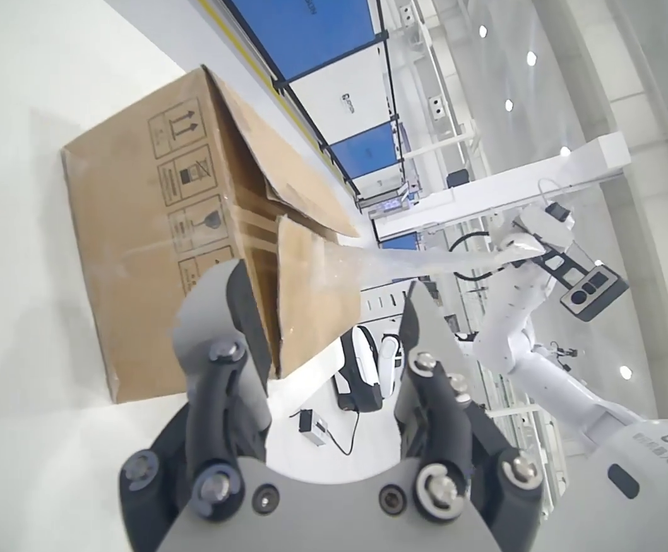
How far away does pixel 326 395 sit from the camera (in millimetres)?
2228

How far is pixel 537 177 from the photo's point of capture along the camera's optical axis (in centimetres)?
600.8

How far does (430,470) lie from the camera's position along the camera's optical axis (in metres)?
0.059

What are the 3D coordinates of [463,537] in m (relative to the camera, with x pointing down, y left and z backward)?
(0.049, -0.024, -0.052)

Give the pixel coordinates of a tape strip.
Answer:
(423,260)

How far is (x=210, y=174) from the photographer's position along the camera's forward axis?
0.217 m

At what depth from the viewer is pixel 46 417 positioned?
202mm

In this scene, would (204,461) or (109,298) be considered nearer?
(204,461)

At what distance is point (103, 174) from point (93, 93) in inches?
5.42

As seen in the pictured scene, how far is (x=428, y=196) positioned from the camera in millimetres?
6903

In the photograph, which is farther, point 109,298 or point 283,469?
point 283,469

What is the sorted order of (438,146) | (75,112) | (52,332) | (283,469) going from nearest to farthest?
(52,332)
(75,112)
(283,469)
(438,146)

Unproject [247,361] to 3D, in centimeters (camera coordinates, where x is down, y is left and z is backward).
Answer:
(2.5, 2.5, -8.6)

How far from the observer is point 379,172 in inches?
214.19

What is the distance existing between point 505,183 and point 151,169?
290.54 inches

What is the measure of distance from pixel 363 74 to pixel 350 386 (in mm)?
2987

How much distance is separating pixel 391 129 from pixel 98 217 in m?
4.503

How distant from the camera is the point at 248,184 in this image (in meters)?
0.239
